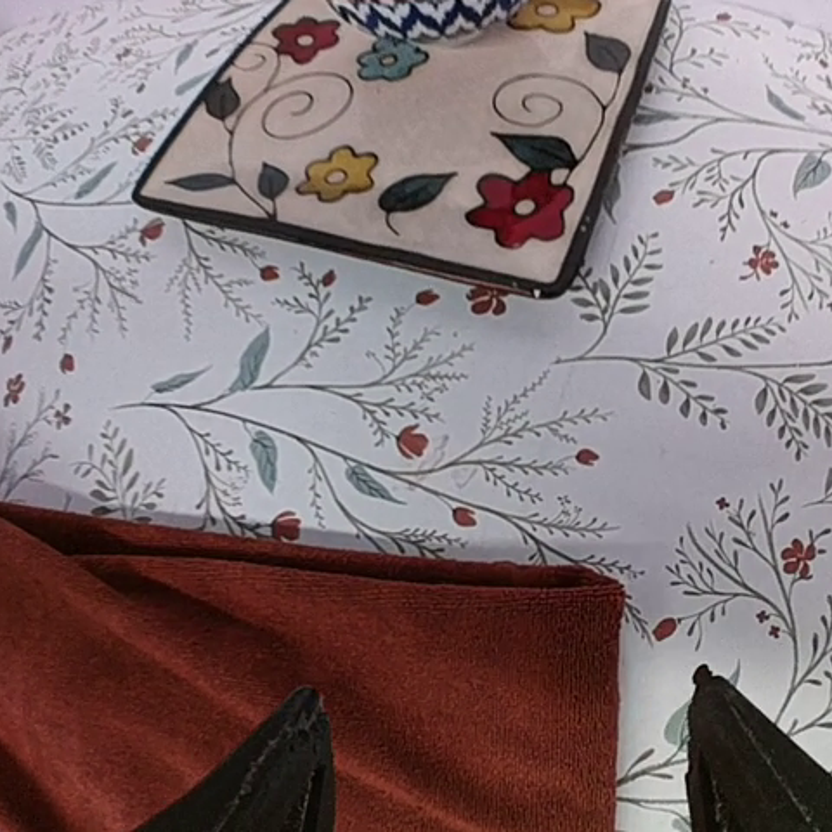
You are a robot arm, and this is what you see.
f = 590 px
To be level with the red towel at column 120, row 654, the gripper must still advance 52 mm.
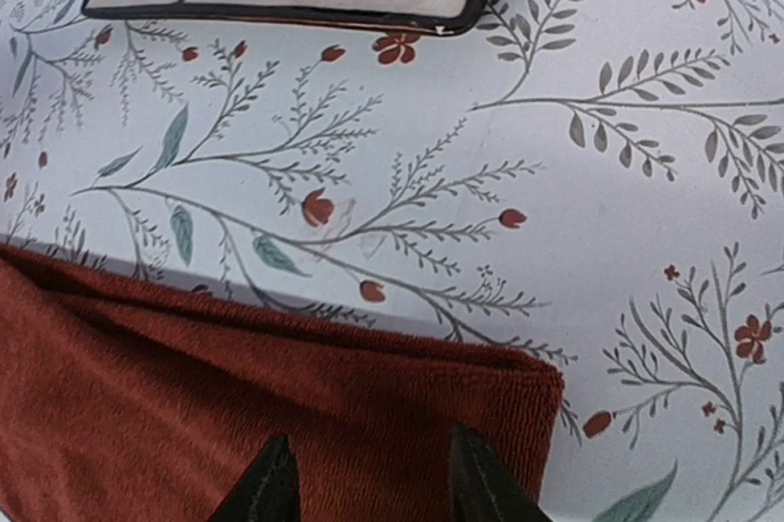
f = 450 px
To be level with the towel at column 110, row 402, the gripper must still advance 35 mm.
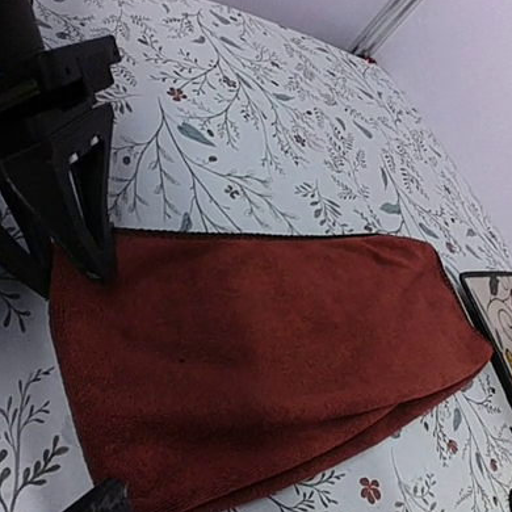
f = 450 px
To be level with the red towel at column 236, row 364, the gripper must still advance 124 mm.
